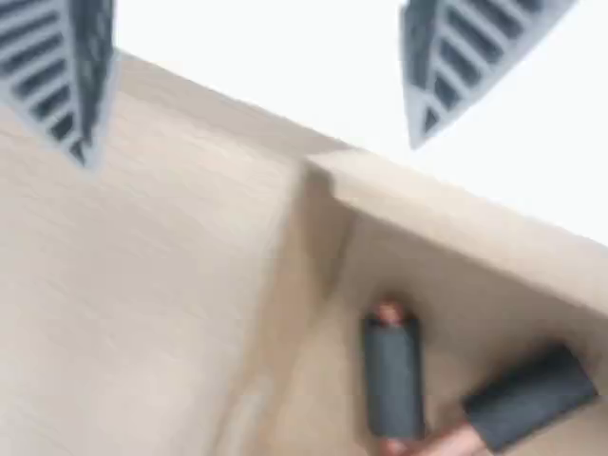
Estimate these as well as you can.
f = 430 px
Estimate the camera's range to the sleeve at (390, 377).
Somewhere near 20.7 centimeters.

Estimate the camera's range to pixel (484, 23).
Somewhere near 8.2 centimeters.

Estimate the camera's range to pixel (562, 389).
Somewhere near 19.9 centimeters.

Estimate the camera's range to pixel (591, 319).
Somewhere near 22.4 centimeters.

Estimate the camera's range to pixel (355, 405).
Somewhere near 22.1 centimeters.

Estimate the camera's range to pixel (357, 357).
Somewhere near 22.6 centimeters.

